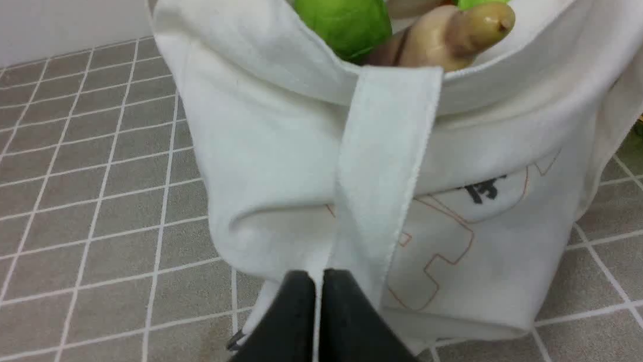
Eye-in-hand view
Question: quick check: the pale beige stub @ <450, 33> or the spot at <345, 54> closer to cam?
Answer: the pale beige stub @ <450, 33>

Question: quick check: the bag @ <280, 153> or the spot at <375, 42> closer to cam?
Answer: the bag @ <280, 153>

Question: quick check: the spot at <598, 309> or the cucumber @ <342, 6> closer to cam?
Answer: the cucumber @ <342, 6>

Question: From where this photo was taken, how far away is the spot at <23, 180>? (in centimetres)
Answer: 39.9 cm

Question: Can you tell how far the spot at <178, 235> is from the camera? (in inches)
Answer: 13.3 in

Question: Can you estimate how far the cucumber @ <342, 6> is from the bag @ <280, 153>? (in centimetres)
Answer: 7.7 cm

